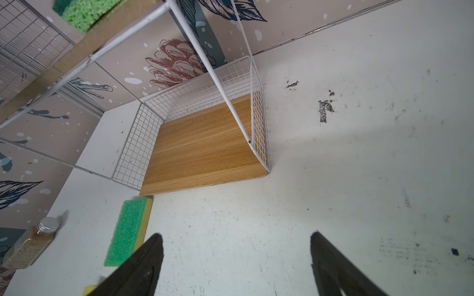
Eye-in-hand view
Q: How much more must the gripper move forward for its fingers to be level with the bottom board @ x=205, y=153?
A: 24.1 centimeters
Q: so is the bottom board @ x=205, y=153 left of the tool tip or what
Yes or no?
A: yes
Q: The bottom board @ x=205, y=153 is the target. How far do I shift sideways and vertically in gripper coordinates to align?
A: left: 6.1 centimeters, then down: 8.3 centimeters
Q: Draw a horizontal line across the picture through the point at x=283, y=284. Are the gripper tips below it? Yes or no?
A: no
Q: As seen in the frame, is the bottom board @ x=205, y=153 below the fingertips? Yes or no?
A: no
